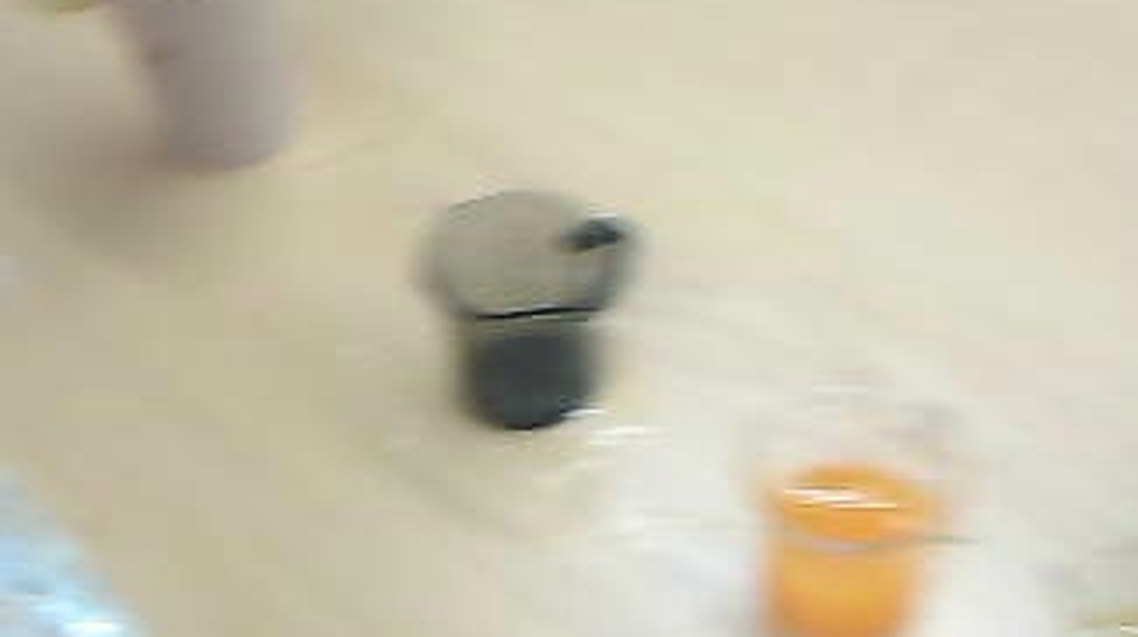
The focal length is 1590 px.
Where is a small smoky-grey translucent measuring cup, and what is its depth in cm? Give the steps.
Pixel: (523, 267)
Endpoints: (482, 419), (545, 193)
Size in pixels = √((545 - 482)² + (419 - 193)²) = 235 px
Actual size ≈ 8.0 cm
Depth = focal length × actual size / size in pixels = 1590 × 8.0 / 235 = 54.1 cm
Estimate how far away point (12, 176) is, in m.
0.66
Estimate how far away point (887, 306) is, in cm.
56.1
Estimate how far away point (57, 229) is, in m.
0.64
